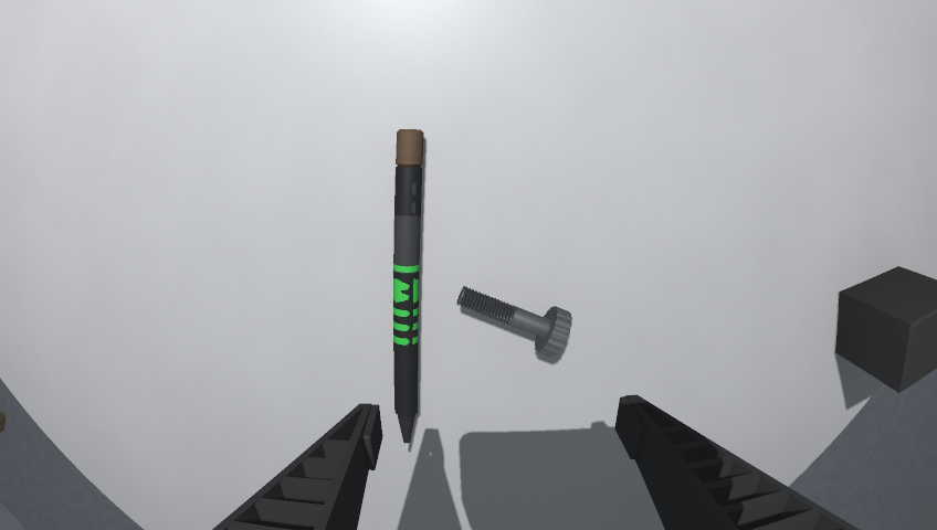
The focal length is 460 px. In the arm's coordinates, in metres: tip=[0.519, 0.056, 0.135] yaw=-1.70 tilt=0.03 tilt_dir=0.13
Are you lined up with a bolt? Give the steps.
Bolt: at (516, 317)
Where the gripper would land: (486, 317)
Gap right in the picture ≈ 0.011 m
Gap up in the picture ≈ 0.004 m
Picture right, in the arm's axes = (cos(yaw), sin(yaw)) = (cos(-1.70), sin(-1.70)) = (-0.129, -0.992)
Picture up, in the arm's axes = (-sin(yaw), cos(yaw)) = (0.992, -0.129)
Move = gap right × picture right + gap up × picture up = 0.011 × (-0.129, -0.992) + 0.004 × (0.992, -0.129) = (0.003, -0.011) m
Goal = tip + move = (0.519, 0.056) + (0.003, -0.011) = (0.522, 0.045) m
Distance to move = √(0.003² + (-0.011)²) = 0.011 m
Lined up (within 0.02 m)? 0.011 < 0.02, so yes
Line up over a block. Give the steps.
Block: at (890, 327)
Where the gripper would land: (486, 317)
Gap right in the picture ≈ 0.188 m
Gap up in the picture ≈ -0.001 m
Picture right, in the arm's axes = (cos(yaw), sin(yaw)) = (cos(-1.70), sin(-1.70)) = (-0.129, -0.992)
Picture up, in the arm's axes = (-sin(yaw), cos(yaw)) = (0.992, -0.129)
Move = gap right × picture right + gap up × picture up = 0.188 × (-0.129, -0.992) + (-0.001) × (0.992, -0.129) = (-0.025, -0.186) m
Goal = tip + move = (0.519, 0.056) + (-0.025, -0.186) = (0.494, -0.130) m
Distance to move = √((-0.025)² + (-0.186)²) = 0.188 m
Lined up to begin with (within 0.02 m)? 0.188 ≥ 0.02, so no
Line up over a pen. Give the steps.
Pen: at (407, 276)
Where the gripper would land: (486, 317)
Gap right in the picture ≈ -0.031 m
Gap up in the picture ≈ 0.020 m
Picture right, in the arm's axes = (cos(yaw), sin(yaw)) = (cos(-1.70), sin(-1.70)) = (-0.129, -0.992)
Picture up, in the arm's axes = (-sin(yaw), cos(yaw)) = (0.992, -0.129)
Move = gap right × picture right + gap up × picture up = -0.031 × (-0.129, -0.992) + 0.020 × (0.992, -0.129) = (0.024, 0.028) m
Goal = tip + move = (0.519, 0.056) + (0.024, 0.028) = (0.543, 0.084) m
Distance to move = √(0.024² + 0.028²) = 0.037 m
Lined up to begin with (within 0.02 m)? 0.037 ≥ 0.02, so no
